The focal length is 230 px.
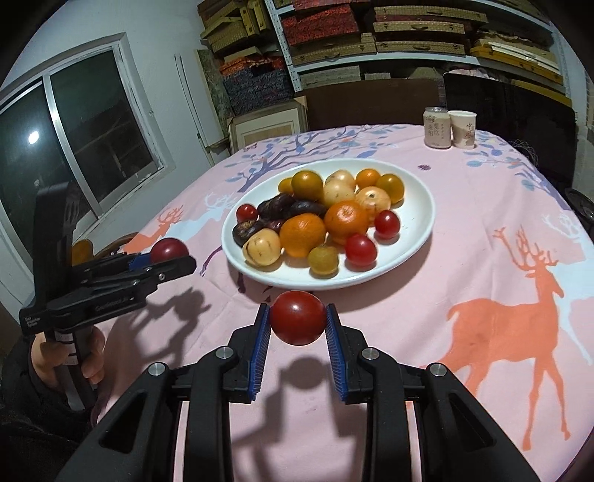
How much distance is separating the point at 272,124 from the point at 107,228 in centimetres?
122.0

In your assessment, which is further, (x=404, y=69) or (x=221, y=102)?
(x=221, y=102)

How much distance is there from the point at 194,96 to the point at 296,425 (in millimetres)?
1810

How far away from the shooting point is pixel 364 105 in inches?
43.51

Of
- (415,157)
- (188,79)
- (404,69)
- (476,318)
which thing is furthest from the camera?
(188,79)

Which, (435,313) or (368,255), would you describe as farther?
(368,255)

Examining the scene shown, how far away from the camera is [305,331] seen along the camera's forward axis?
111 millimetres

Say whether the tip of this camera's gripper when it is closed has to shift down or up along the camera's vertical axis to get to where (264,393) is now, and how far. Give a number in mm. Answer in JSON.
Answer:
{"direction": "down", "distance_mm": 68}

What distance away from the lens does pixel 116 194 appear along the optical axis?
100.8cm

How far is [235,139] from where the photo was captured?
1519 mm

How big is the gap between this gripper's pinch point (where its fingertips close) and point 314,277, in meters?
0.086

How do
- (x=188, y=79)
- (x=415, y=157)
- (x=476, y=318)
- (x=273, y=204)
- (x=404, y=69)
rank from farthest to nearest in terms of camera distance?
(x=188, y=79) → (x=404, y=69) → (x=415, y=157) → (x=273, y=204) → (x=476, y=318)

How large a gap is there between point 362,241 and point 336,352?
0.430 ft

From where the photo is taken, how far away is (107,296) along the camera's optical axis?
0.108 m

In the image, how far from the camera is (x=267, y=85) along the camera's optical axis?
4.274 feet

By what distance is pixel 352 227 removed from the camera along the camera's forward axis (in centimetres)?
21.2

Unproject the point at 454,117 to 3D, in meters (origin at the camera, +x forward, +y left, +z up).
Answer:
(0.344, -0.337, 0.293)

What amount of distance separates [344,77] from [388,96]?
29.9 centimetres

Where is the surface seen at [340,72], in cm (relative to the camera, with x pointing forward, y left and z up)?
(106.0, -25.5, 110.0)

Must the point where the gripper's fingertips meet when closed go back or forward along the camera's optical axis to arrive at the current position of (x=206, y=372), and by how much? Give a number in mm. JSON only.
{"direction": "back", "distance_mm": 65}

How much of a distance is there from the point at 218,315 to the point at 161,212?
15.30 inches

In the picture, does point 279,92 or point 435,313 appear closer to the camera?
point 435,313

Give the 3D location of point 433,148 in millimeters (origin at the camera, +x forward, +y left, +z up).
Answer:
(405, -298, 231)

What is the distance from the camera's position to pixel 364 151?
45.2 cm

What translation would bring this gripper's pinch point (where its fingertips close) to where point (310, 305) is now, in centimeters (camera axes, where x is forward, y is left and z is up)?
(-1.5, -0.5, 1.0)

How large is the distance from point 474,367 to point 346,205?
18.8 centimetres

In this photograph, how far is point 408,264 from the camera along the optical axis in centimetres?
20.4
